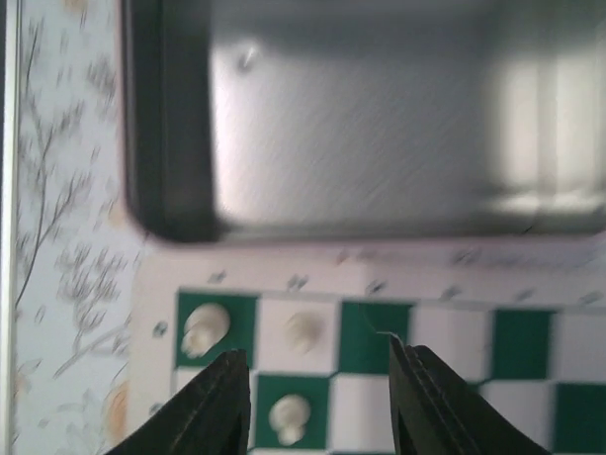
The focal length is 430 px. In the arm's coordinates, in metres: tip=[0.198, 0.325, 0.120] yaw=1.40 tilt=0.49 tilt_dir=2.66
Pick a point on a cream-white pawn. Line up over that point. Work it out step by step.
Cream-white pawn: pixel (206, 325)
Spot straight below the gripper: (297, 299)
Error right in the picture ≈ -0.040 m
Error up in the picture ≈ -0.008 m
Picture right, in the arm's axes = (cos(yaw), sin(yaw)) = (cos(1.40), sin(1.40)) = (0.170, 0.985)
Picture up, in the arm's axes = (-sin(yaw), cos(yaw)) = (-0.985, 0.170)
Move = error right * picture right + error up * picture up = -0.040 * (0.170, 0.985) + (-0.008) * (-0.985, 0.170) = (0.001, -0.041) m
New position = tip + move = (0.198, 0.325) + (0.001, -0.041) = (0.199, 0.284) m
Length of the move = sqrt(0.001^2 + (-0.041)^2) = 0.041 m
Already lined up (within 0.02 m)? 0.041 >= 0.02, so no
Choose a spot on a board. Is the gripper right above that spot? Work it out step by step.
Board: pixel (547, 335)
Spot straight below the gripper: (297, 299)
Error right in the picture ≈ 0.123 m
Error up in the picture ≈ -0.021 m
Picture right, in the arm's axes = (cos(yaw), sin(yaw)) = (cos(1.40), sin(1.40)) = (0.170, 0.985)
Picture up, in the arm's axes = (-sin(yaw), cos(yaw)) = (-0.985, 0.170)
Move = error right * picture right + error up * picture up = 0.123 * (0.170, 0.985) + (-0.021) * (-0.985, 0.170) = (0.042, 0.118) m
New position = tip + move = (0.198, 0.325) + (0.042, 0.118) = (0.240, 0.443) m
Length of the move = sqrt(0.042^2 + 0.118^2) = 0.125 m
Lined up (within 0.02 m)? 0.125 >= 0.02, so no
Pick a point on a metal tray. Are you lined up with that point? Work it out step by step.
Metal tray: pixel (381, 109)
Spot straight below the gripper: (297, 299)
Error right in the picture ≈ 0.040 m
Error up in the picture ≈ 0.088 m
Picture right, in the arm's axes = (cos(yaw), sin(yaw)) = (cos(1.40), sin(1.40)) = (0.170, 0.985)
Picture up, in the arm's axes = (-sin(yaw), cos(yaw)) = (-0.985, 0.170)
Move = error right * picture right + error up * picture up = 0.040 * (0.170, 0.985) + 0.088 * (-0.985, 0.170) = (-0.080, 0.054) m
New position = tip + move = (0.198, 0.325) + (-0.080, 0.054) = (0.118, 0.379) m
Length of the move = sqrt((-0.080)^2 + 0.054^2) = 0.097 m
Lined up (within 0.02 m)? 0.097 >= 0.02, so no
